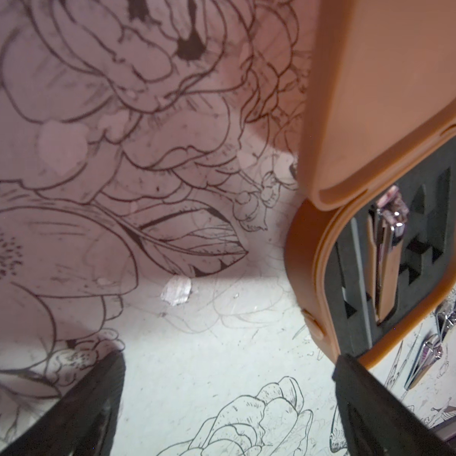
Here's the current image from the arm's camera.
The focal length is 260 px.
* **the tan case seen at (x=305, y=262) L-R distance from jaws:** right by 1.1 inches
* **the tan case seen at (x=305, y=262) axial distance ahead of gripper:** 0.8 inches
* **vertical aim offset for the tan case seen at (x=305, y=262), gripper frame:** up by 1.2 inches
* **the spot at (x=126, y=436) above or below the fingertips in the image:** below
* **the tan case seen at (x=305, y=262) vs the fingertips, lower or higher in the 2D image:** higher
